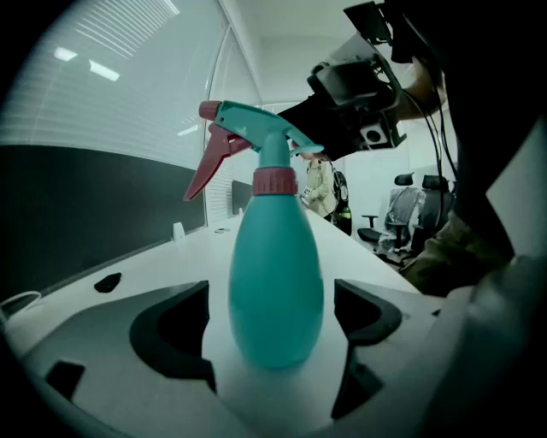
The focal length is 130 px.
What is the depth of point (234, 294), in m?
0.084
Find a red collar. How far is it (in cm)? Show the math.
Location: (276, 181)
Endpoints: (253, 181), (295, 181)
Span in pixels = 295 - 253 = 42 px
Real span ≈ 3.1 cm
Distance from the camera = focal length · real span / span in pixels = 130 · 3.1 / 42 = 9.6 cm
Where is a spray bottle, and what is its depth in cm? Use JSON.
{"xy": [276, 281], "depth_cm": 7.4}
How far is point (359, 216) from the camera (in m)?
1.774
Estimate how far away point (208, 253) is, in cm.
29.1
